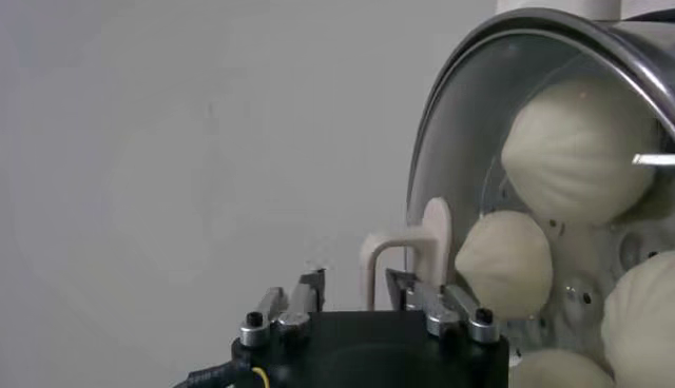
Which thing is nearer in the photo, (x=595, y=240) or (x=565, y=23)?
(x=565, y=23)

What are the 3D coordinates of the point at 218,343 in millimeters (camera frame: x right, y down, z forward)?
(-189, 225, 532)

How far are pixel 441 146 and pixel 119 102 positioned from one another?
1.462ft

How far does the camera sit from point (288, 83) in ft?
1.587

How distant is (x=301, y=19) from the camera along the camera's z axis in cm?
47.1

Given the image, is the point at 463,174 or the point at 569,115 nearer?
the point at 569,115

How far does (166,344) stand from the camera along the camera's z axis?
1.732ft

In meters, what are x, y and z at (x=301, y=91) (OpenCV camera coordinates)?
(-0.056, -0.149, 0.486)

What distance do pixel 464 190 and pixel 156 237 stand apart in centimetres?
43.4

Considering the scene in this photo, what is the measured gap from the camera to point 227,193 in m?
0.501

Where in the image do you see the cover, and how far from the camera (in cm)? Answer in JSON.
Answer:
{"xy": [497, 125], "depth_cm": 25.9}

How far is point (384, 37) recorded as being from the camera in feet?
1.579

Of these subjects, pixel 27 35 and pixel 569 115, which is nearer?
pixel 569 115

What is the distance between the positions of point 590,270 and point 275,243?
1.310ft

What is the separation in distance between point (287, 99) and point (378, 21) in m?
0.165

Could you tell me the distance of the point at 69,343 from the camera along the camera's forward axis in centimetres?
52.0

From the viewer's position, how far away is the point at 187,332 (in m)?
0.527

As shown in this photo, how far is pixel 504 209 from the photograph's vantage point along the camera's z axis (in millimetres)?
282

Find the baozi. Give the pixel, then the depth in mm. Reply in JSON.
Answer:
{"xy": [576, 142], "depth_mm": 176}
